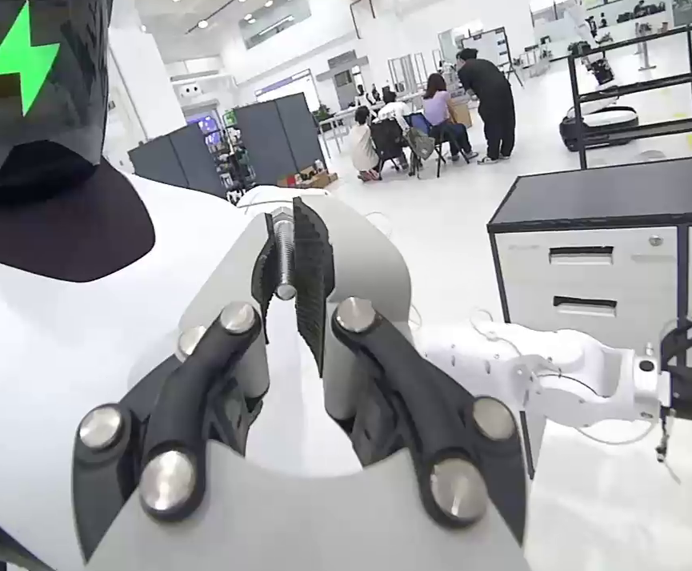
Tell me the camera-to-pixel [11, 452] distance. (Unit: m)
0.21

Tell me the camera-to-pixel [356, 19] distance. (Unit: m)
6.12

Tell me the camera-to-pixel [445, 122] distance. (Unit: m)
4.41

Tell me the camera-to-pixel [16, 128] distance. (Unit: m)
0.22

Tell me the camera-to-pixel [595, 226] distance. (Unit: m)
0.84

